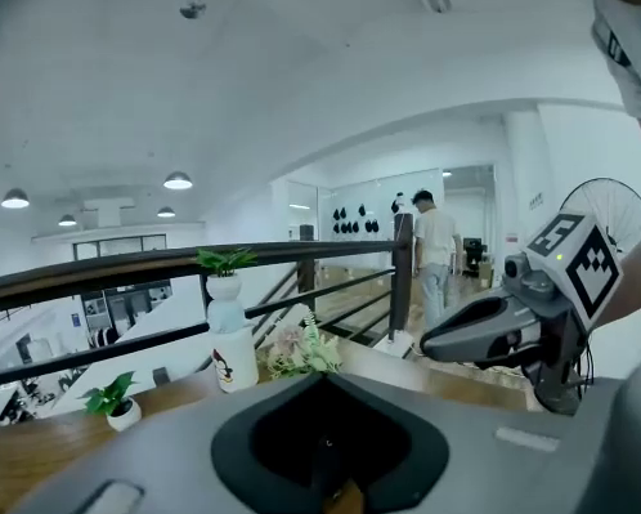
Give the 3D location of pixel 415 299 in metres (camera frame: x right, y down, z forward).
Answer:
(1.584, 0.684, 2.990)

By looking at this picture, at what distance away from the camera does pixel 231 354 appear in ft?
0.96

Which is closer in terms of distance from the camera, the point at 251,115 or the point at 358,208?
the point at 251,115

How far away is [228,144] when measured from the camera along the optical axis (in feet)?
10.61

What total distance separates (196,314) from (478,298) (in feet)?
6.82

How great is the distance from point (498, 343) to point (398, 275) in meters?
1.55

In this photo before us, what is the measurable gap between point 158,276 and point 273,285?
203.4 cm

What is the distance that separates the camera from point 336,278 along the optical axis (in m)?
4.08

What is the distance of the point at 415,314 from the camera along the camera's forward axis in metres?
2.49

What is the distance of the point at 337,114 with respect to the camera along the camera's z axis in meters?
1.94

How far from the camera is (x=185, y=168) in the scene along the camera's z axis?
12.055ft

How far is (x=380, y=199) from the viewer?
12.345 feet

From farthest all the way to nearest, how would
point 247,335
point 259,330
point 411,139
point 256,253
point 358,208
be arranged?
point 358,208
point 411,139
point 259,330
point 256,253
point 247,335

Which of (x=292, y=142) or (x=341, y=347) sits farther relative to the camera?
(x=292, y=142)

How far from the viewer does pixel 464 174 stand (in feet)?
13.75

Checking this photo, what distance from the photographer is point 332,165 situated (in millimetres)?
4280

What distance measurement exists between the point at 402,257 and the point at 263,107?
2807mm

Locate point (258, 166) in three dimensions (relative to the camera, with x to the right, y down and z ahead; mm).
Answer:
(-993, -1466, 2964)

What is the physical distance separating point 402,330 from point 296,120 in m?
2.78

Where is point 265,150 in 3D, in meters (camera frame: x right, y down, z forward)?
(-0.820, -1.637, 2.763)

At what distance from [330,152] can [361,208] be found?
6.467ft

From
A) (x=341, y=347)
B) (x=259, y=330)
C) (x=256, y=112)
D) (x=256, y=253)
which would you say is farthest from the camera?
(x=256, y=112)

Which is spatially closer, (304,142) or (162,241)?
(304,142)
